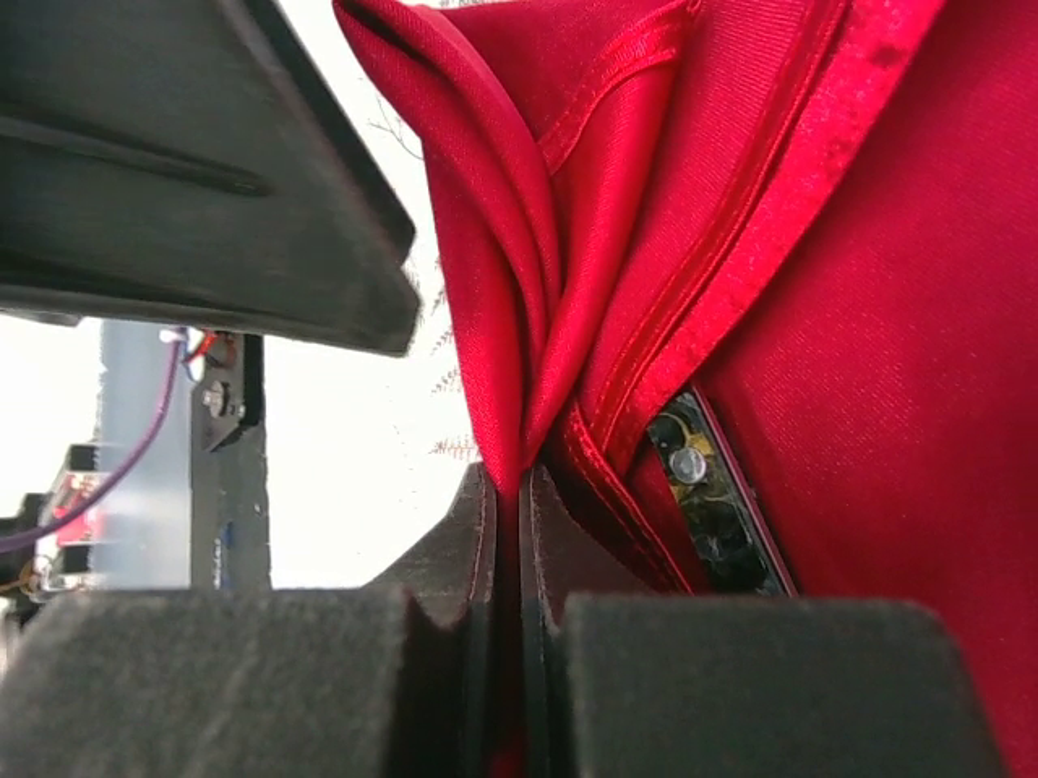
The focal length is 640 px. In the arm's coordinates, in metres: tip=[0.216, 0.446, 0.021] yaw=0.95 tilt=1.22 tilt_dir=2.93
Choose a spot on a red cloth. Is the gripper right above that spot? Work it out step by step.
Red cloth: pixel (763, 201)
Going straight down, the gripper lands at: (534, 478)
Offset right in the picture ≈ 0.066 m
Offset up in the picture ≈ 0.044 m
Picture right, in the arm's axes = (cos(yaw), sin(yaw)) = (cos(0.95), sin(0.95)) = (0.582, 0.813)
Picture up, in the arm's axes = (-sin(yaw), cos(yaw)) = (-0.813, 0.582)
Move = offset right * picture right + offset up * picture up = 0.066 * (0.582, 0.813) + 0.044 * (-0.813, 0.582) = (0.003, 0.079) m
New position = tip + move = (0.216, 0.446) + (0.003, 0.079) = (0.219, 0.525) m
Length of the move = sqrt(0.003^2 + 0.079^2) = 0.079 m
Lined up (within 0.02 m)? 0.079 >= 0.02, so no
